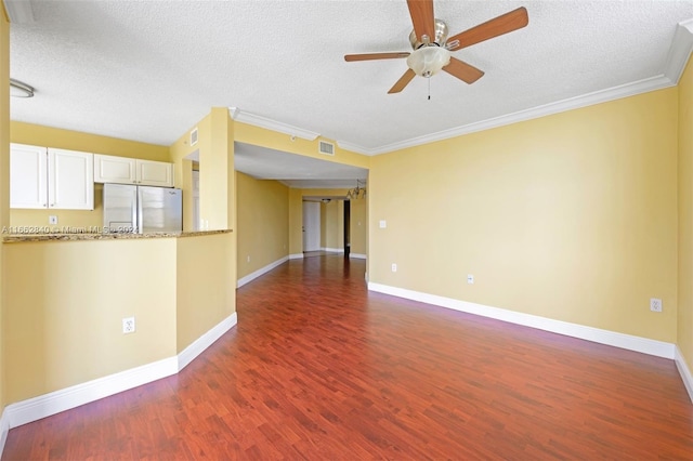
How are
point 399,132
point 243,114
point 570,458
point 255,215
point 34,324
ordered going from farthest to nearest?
point 255,215, point 399,132, point 243,114, point 34,324, point 570,458

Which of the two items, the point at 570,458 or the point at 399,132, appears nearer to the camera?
the point at 570,458

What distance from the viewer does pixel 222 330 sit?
2.95m

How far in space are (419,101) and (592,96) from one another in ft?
5.52

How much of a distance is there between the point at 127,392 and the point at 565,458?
9.02 feet

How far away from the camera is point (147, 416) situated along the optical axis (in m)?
1.71

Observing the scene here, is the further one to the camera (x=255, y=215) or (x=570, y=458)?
(x=255, y=215)

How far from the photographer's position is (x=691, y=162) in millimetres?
2004

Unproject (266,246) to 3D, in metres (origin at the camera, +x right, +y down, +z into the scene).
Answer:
(-2.01, 0.40, 6.89)

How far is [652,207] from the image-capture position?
2477mm

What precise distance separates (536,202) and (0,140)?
172 inches

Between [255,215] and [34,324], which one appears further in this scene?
[255,215]

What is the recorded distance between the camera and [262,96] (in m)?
2.74

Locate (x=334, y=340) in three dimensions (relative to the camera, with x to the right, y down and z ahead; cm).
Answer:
(-13, 113, 281)

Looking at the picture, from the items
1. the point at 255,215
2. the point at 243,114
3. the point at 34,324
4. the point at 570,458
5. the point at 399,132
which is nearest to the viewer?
the point at 570,458

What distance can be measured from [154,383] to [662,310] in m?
4.32

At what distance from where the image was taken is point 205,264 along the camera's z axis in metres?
2.65

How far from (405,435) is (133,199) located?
4312 millimetres

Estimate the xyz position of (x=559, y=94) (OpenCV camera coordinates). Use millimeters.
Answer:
(2124, -1357, 2725)

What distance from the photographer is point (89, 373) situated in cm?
186

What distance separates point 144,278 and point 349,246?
900cm

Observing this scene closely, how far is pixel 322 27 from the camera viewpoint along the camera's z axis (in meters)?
1.79

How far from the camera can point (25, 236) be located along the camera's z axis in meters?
1.62
